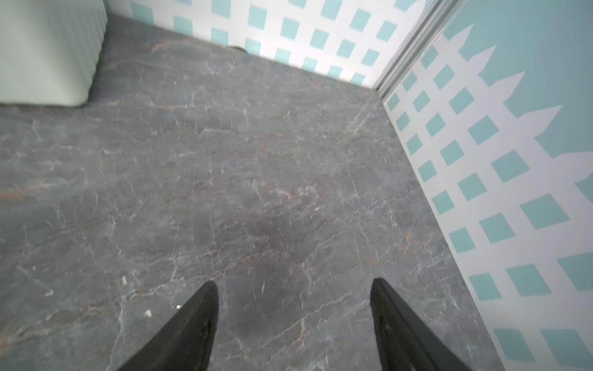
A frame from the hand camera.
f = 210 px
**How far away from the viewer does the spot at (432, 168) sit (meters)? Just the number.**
0.385

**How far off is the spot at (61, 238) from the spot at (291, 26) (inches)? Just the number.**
16.9

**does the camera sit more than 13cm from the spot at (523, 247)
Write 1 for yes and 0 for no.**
1

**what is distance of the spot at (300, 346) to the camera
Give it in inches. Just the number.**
6.9

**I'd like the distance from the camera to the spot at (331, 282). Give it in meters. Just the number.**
0.212

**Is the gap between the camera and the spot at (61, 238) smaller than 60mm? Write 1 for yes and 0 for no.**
0

